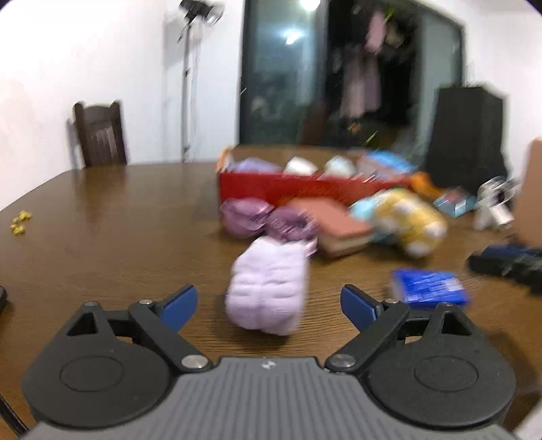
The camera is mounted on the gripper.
- the spot at pixel <329, 67> camera range: 268.7 centimeters
- direct distance the spot at pixel <435, 74>–the spot at pixel <222, 351>: 277.1 centimeters
- distance camera to the spot at pixel <88, 88>: 69.1 centimeters
- viewer distance to the spot at pixel <472, 170>: 46.5 centimeters
- the spot at pixel <222, 351> observed depth: 16.6 centimeters
- camera range to the spot at pixel <69, 229>: 30.3 centimeters
- true distance the spot at pixel <136, 70> to the spot at pixel <88, 88>: 52.8 centimeters
- measured depth of the spot at pixel <136, 70>: 108.9 centimeters
